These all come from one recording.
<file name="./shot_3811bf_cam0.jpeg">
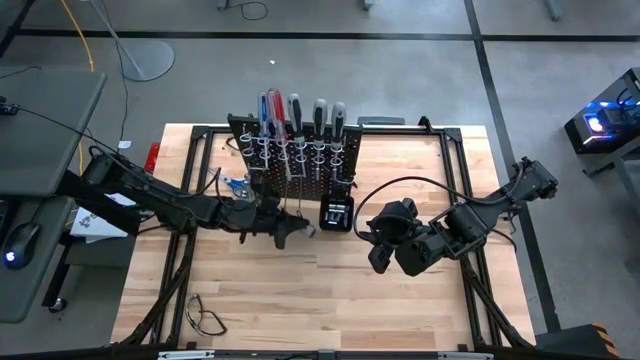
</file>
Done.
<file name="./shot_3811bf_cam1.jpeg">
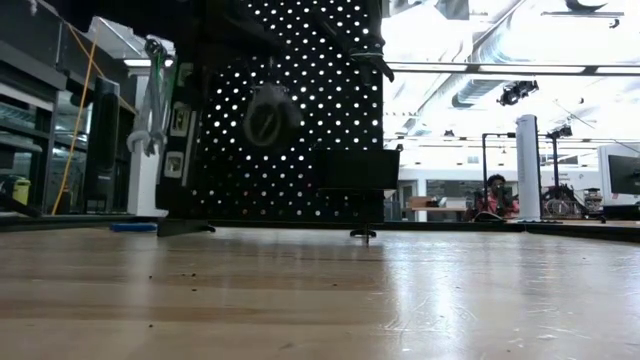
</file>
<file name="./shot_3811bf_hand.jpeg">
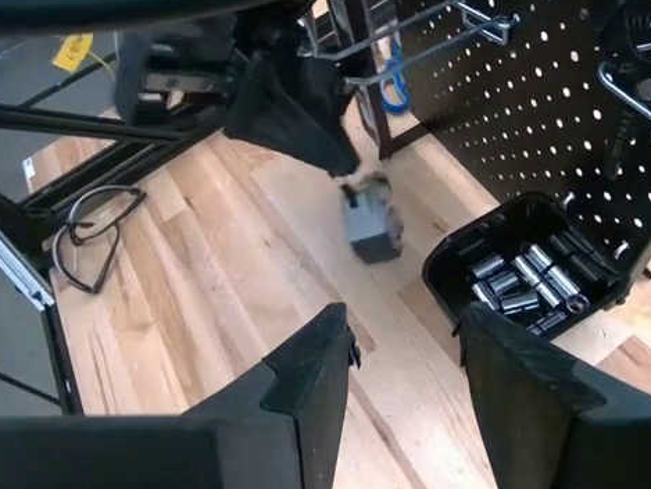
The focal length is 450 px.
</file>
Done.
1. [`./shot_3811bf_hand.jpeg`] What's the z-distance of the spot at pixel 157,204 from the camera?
Looking through the camera, the spot at pixel 157,204 is about 60.4 cm away.
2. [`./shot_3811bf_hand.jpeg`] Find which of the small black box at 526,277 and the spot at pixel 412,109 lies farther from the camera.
Of the pair the small black box at 526,277 and the spot at pixel 412,109, the one farther out is the spot at pixel 412,109.
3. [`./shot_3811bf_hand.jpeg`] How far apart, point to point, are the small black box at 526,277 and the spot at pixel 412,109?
The spot at pixel 412,109 lies at a distance from the small black box at 526,277 of about 28.1 cm.
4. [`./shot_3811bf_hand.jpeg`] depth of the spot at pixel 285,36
The camera is separated from the spot at pixel 285,36 by 27.9 cm.
